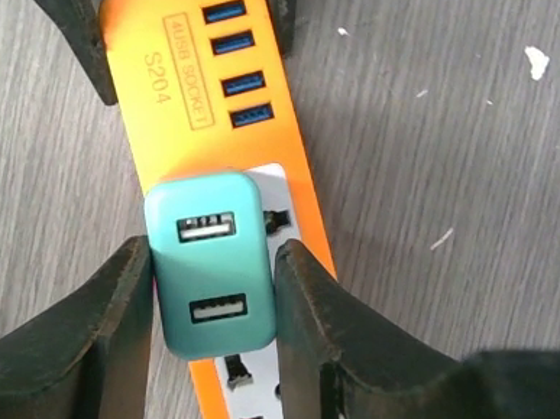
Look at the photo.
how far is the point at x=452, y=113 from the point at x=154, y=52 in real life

Around 3.9 inches.

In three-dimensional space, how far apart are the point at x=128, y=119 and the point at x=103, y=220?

Around 2.3 inches.

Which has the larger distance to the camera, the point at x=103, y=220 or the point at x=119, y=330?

The point at x=103, y=220.

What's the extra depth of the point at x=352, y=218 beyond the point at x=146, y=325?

Around 3.3 inches.

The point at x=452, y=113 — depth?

Around 8.2 inches.

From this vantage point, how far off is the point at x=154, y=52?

Around 6.8 inches.

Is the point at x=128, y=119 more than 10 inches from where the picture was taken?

No.

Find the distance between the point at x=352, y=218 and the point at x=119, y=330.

Around 5.0 inches.

